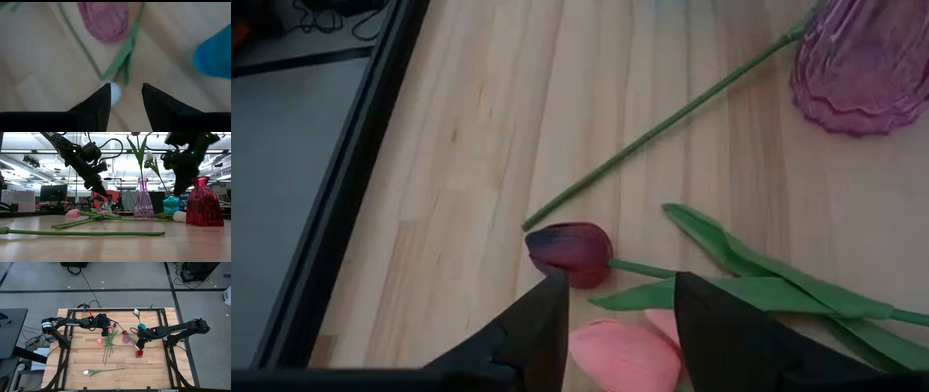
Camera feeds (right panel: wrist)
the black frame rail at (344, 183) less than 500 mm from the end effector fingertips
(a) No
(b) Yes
b
